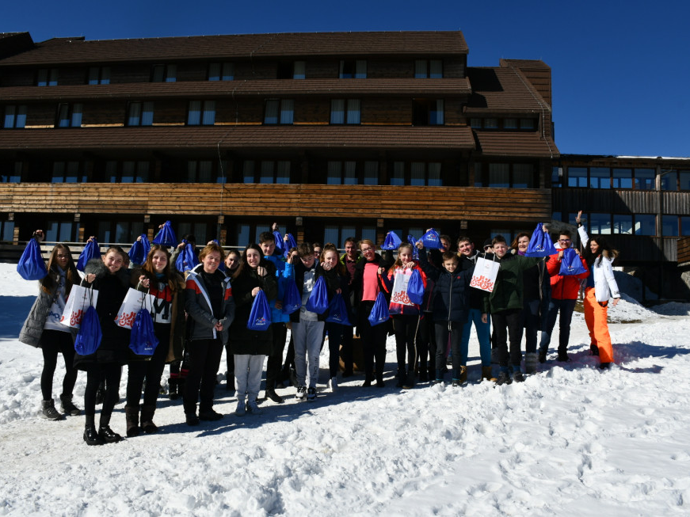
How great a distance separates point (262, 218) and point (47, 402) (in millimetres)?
17125

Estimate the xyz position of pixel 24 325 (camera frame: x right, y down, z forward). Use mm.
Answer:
(-3356, 706, 5413)

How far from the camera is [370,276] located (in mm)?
6877

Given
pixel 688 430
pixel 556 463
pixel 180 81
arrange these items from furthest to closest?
pixel 180 81 > pixel 688 430 > pixel 556 463

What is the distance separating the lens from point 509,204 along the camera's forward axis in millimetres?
20387

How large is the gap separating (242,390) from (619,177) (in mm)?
25143

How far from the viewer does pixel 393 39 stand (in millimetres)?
24425

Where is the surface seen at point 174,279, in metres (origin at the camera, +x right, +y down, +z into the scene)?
(-1.68, 0.20, 5.10)

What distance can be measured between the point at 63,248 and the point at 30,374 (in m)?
2.30

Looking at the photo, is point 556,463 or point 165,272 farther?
point 165,272

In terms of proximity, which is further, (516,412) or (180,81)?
(180,81)

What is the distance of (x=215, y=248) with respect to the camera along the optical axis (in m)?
5.44

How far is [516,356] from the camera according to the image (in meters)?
6.38

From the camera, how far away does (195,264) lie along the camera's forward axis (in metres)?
8.39

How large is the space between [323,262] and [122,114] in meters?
21.2

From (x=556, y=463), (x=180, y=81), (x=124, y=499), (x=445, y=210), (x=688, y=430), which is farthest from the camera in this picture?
(x=180, y=81)

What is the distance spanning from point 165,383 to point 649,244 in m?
24.7

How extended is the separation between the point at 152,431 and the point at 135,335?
3.08ft

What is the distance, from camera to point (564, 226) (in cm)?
2128

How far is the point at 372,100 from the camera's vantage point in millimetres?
22540

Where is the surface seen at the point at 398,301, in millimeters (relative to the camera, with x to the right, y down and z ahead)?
(694, 551, 6625)

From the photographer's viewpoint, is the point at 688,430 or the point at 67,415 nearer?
the point at 688,430

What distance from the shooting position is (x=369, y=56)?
23541 mm
